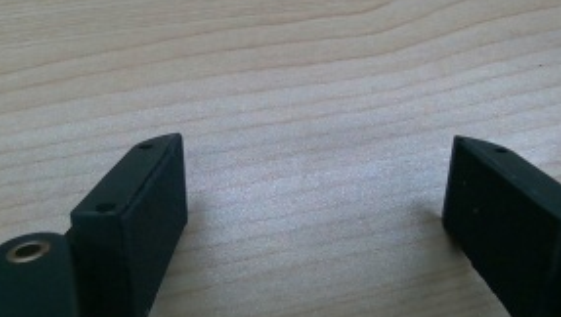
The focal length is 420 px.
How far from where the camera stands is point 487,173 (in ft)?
0.257

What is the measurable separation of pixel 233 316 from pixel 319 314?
20 millimetres

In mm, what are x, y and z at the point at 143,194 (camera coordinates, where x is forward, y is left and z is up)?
(71, 23, -6)

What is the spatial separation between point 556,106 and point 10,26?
17.3 cm

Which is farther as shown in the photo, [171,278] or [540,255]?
[171,278]

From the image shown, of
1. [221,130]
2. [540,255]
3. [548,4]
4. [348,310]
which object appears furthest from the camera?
[548,4]

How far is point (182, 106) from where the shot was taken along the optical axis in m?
0.123

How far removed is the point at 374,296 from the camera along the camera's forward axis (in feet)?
0.330

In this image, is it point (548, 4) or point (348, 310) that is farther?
point (548, 4)

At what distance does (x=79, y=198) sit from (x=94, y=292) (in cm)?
5.0

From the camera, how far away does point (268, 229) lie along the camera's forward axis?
0.352 feet

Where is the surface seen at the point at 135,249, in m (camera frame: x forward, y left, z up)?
(0.068, 0.023, -0.015)

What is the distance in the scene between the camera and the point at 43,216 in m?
0.108

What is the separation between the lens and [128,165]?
0.257 feet

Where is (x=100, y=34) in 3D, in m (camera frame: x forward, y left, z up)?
(0.135, 0.059, 0.041)

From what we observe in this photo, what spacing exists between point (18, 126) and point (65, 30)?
3.7cm

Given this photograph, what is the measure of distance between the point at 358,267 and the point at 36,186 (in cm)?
8.6

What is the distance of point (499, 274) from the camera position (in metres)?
0.075

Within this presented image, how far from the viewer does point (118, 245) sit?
6.5 cm

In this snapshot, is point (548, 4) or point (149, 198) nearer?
point (149, 198)

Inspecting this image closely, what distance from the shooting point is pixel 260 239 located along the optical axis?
0.348ft

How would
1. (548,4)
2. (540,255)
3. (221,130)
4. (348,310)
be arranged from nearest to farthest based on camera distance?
(540,255), (348,310), (221,130), (548,4)

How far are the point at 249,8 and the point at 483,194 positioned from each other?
0.097 metres
